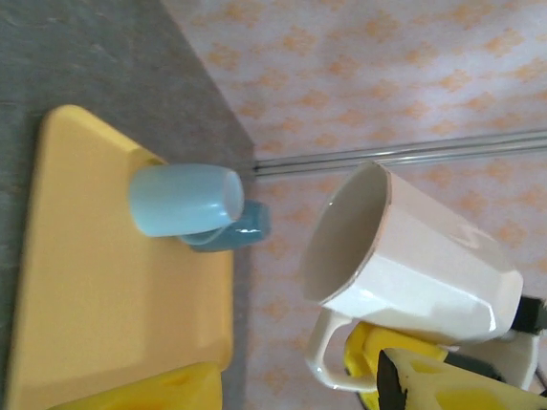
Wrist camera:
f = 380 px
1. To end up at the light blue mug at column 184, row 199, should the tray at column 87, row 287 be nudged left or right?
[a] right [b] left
a
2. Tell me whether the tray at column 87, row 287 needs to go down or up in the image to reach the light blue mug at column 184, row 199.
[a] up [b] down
a
